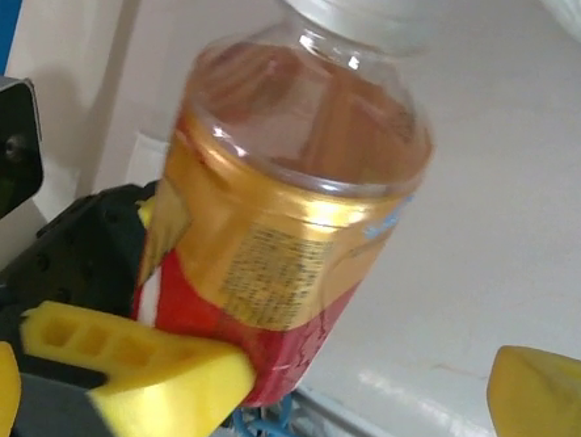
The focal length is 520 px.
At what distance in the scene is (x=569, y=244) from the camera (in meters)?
0.365

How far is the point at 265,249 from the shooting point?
0.363 feet

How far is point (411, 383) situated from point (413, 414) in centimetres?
2.2

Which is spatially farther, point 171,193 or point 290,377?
point 290,377

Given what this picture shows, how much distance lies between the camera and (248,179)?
10.0 cm

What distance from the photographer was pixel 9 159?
15.7 centimetres

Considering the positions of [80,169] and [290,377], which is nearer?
[290,377]

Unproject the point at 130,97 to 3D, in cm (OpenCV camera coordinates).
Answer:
(-21.7, -16.4, 67.5)

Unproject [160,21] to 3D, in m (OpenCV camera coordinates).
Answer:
(-0.171, -0.260, 0.653)

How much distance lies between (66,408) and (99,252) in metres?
0.088

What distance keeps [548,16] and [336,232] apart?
360mm

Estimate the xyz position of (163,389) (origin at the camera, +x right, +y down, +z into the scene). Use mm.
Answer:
(-31, 41, 124)

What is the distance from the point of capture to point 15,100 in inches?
6.05

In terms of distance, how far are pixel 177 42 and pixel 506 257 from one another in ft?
1.500

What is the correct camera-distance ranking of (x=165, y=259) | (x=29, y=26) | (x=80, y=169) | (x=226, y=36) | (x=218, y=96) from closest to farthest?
1. (x=218, y=96)
2. (x=165, y=259)
3. (x=226, y=36)
4. (x=29, y=26)
5. (x=80, y=169)

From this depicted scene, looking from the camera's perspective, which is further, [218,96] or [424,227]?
[424,227]

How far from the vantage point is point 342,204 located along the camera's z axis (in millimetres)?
104

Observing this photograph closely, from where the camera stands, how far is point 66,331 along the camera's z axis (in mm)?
139

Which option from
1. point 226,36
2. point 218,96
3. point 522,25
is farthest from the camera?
point 226,36

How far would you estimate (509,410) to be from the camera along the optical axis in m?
0.094

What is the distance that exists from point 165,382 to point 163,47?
0.596 metres

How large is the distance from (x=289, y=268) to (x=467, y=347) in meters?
0.323

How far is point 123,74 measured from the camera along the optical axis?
0.689m
